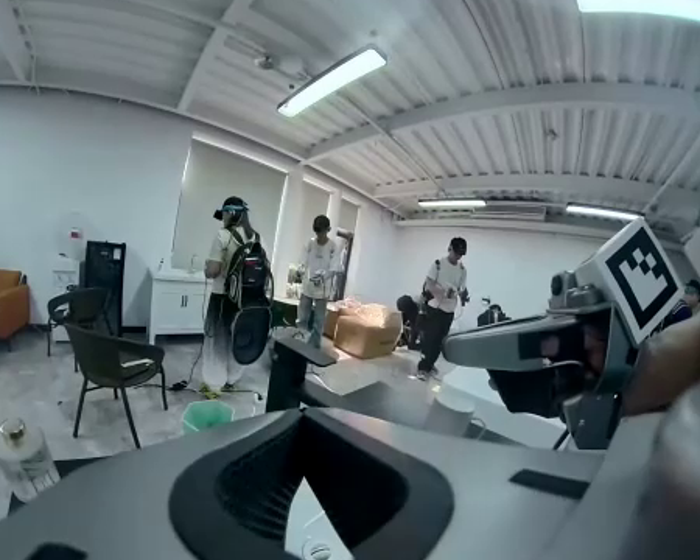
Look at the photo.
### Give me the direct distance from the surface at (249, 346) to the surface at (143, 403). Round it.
~0.9 m

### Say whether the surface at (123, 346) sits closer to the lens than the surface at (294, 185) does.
Yes

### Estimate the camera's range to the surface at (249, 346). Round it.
I'd say 1.5 m.

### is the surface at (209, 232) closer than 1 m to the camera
No

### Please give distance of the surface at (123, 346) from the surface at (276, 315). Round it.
Best guess: 2.0 m.

